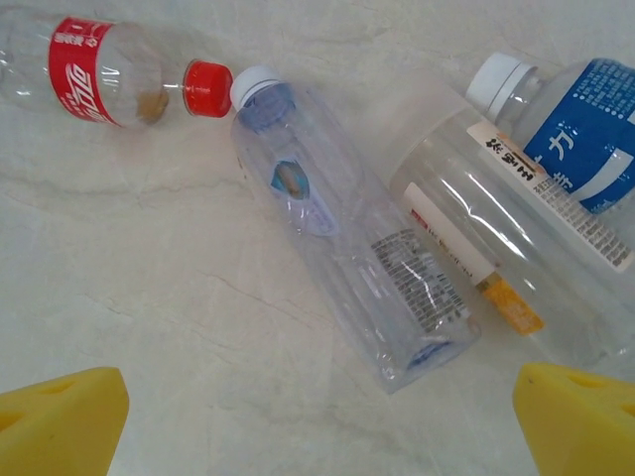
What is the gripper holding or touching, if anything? Nothing
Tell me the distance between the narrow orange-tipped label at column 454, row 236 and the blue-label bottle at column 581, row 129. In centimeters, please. 7.1
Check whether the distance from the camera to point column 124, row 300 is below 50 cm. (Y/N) Y
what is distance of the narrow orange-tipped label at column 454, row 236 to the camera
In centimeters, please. 17.4
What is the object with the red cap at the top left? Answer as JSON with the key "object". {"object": "plastic Coca-Cola bottle"}
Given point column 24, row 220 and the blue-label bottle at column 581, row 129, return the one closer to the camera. blue-label bottle at column 581, row 129
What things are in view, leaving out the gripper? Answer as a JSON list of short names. ["bottle with red cap and red label", "clear bottle with white cap and barcode", "clear container with orange-tipped label", "bottle with white cap and blue label", "pale marbled surface"]
